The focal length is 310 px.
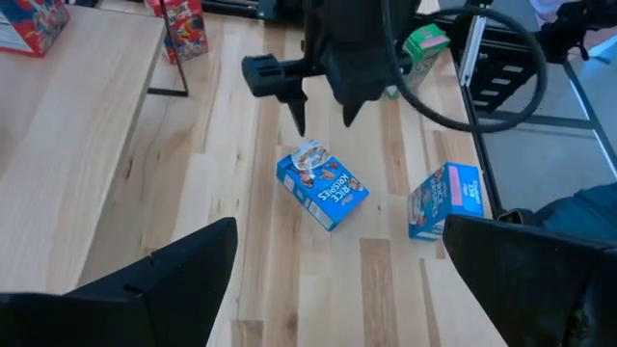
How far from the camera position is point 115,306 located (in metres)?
0.052

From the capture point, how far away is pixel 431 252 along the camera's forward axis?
47.8 centimetres

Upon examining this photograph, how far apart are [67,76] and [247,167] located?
24.5 cm

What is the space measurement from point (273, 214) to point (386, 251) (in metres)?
0.177

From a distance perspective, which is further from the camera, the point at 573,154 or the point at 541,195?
the point at 573,154

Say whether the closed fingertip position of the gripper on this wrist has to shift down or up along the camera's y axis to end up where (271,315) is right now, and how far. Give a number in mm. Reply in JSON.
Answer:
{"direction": "down", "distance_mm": 159}

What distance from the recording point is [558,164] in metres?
1.961

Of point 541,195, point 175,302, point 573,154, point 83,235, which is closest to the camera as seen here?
point 175,302

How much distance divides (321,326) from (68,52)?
0.445 m

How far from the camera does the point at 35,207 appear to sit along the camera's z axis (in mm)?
270

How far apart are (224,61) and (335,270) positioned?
42.1 cm

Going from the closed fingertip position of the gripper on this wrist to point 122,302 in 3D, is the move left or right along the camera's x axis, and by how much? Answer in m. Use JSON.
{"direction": "left", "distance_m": 0.043}

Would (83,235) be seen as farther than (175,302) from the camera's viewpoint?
Yes

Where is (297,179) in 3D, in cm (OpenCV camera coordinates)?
(-2.0, 0.4, 44.6)

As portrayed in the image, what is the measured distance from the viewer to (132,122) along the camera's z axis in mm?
326

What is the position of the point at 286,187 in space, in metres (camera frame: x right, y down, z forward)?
(-0.039, 0.016, 0.485)

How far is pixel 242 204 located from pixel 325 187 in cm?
12.5

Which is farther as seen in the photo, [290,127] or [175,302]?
[290,127]

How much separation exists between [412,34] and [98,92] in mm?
454

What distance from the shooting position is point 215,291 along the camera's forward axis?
8.8 cm

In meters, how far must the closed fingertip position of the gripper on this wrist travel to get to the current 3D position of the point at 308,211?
0.362

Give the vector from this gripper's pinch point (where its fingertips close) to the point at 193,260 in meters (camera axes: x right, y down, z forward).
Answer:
(-0.039, 0.001, -0.033)

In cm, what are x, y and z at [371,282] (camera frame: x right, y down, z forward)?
(8.5, 15.0, 44.2)

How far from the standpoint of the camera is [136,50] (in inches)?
14.41

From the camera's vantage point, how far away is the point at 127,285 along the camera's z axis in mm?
61

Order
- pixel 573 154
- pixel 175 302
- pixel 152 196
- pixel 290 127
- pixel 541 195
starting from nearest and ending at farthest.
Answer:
pixel 175 302
pixel 152 196
pixel 290 127
pixel 541 195
pixel 573 154

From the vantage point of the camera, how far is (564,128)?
6.984 feet
